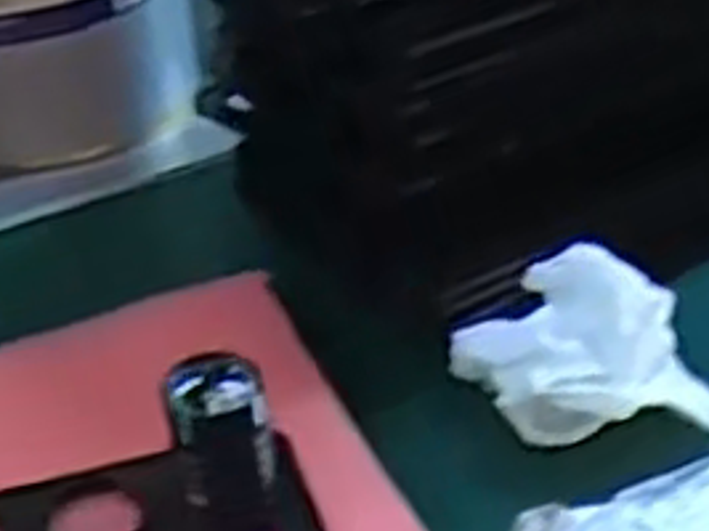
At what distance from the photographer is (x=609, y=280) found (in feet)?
1.240

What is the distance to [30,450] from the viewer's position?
1.222ft

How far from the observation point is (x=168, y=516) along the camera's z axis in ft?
1.145

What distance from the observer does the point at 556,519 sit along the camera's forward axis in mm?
350

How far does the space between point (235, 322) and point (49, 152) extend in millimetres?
136

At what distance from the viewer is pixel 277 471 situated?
1.174 ft

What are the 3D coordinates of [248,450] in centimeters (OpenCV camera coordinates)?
(-2.4, 4.2, 34.5)

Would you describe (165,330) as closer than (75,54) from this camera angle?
Yes

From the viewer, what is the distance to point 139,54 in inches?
20.00

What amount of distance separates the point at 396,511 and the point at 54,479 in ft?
0.272

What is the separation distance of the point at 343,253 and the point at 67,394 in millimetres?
89

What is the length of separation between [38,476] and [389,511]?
0.280ft

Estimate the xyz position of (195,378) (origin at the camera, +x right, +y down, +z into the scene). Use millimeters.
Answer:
(-36, 25, 342)

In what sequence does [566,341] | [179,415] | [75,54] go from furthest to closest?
[75,54] > [566,341] > [179,415]

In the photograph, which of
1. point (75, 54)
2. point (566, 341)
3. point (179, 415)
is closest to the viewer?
point (179, 415)

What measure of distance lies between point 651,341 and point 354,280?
0.085m

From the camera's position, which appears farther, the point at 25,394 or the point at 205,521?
the point at 25,394

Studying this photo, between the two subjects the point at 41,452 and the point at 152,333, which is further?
the point at 152,333

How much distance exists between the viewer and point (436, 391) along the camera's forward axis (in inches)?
15.67

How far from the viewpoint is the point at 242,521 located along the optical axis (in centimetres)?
34.4

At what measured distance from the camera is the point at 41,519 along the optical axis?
353 mm

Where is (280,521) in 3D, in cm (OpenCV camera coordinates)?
(-1.7, 5.8, 34.5)

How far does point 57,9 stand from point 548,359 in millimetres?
205
